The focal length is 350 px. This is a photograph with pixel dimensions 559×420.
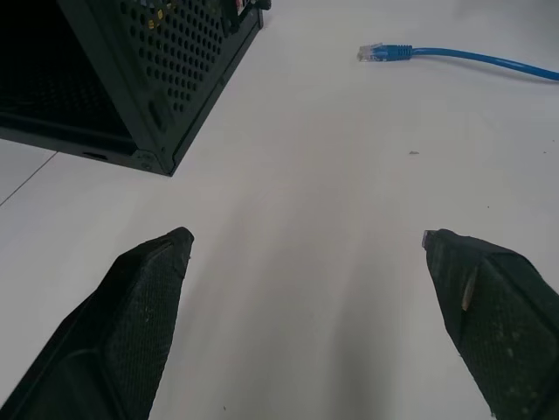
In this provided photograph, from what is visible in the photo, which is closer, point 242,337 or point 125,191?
point 242,337

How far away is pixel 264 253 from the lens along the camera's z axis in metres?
0.186

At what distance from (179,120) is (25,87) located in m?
0.142

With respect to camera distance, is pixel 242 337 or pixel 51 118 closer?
pixel 242 337

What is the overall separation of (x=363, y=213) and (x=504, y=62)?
16.4 centimetres

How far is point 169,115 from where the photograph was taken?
0.673 ft

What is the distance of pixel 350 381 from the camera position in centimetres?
15.0

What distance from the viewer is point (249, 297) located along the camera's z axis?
0.173 meters

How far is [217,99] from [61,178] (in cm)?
12.1

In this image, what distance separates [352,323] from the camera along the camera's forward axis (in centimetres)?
16.3

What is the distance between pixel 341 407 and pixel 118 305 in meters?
0.118

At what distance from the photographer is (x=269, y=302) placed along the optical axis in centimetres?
17.1

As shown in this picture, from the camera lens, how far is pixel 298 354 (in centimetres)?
15.7

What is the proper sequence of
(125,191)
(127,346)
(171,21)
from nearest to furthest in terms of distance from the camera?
1. (127,346)
2. (171,21)
3. (125,191)

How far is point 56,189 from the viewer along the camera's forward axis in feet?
0.730

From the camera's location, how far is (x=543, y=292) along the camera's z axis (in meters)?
0.063

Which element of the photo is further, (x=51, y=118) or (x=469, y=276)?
(x=51, y=118)

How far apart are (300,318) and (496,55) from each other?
25.4cm

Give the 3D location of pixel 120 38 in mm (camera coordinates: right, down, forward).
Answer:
(-72, -79, 154)

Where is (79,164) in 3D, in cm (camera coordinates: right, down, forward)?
(-13.8, -3.3, 23.4)

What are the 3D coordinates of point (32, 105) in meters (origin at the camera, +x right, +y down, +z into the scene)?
(-0.177, -0.077, 0.243)

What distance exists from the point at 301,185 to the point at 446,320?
0.135m

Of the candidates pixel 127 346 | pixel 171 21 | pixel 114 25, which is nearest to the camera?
pixel 127 346
